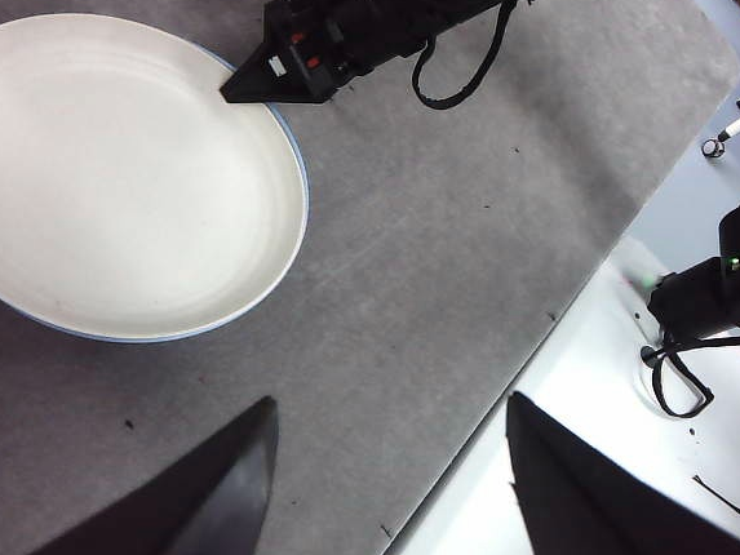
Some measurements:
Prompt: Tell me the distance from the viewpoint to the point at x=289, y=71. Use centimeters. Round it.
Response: 35 centimeters

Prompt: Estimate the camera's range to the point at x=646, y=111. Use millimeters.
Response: 656 millimeters

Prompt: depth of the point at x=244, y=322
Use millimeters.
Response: 364 millimeters

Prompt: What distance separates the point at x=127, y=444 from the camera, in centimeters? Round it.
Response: 31 centimeters

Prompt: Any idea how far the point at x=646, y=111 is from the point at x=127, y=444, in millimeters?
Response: 623 millimeters

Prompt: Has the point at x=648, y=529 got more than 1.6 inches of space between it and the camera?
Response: yes

